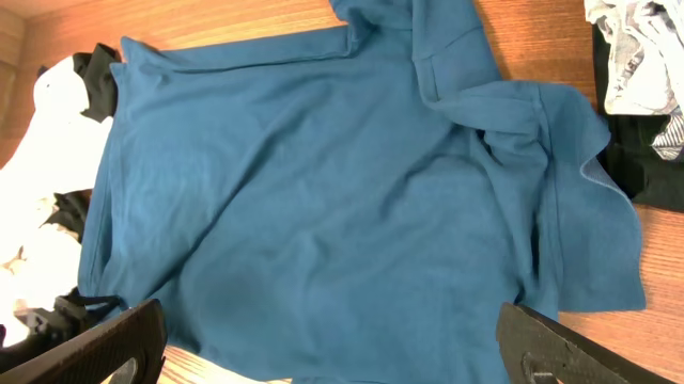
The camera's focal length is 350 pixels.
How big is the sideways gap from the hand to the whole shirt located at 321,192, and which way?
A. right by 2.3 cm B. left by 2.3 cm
B
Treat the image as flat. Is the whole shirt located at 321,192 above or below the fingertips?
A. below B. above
B
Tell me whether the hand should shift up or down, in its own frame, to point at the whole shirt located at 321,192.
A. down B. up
A
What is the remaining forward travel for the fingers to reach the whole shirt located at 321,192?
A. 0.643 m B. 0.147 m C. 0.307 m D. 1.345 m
C
